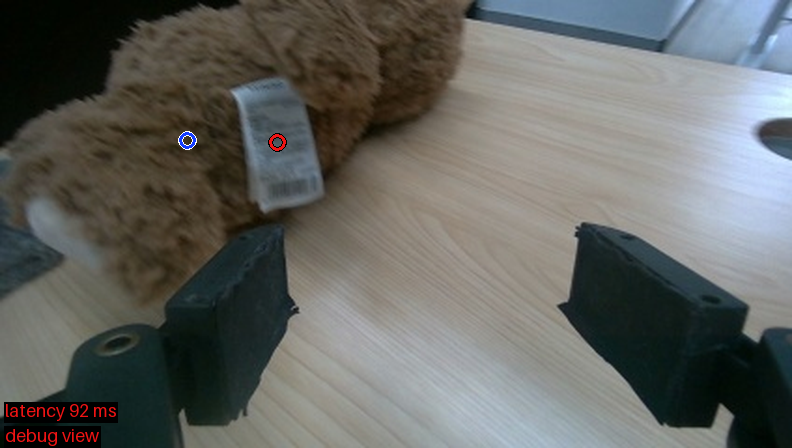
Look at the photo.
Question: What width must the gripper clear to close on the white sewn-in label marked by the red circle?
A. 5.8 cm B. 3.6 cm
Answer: B

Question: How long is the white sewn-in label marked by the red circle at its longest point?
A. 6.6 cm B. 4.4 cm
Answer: A

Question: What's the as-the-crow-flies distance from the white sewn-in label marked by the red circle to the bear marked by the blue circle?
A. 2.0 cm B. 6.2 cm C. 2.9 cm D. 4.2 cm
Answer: D

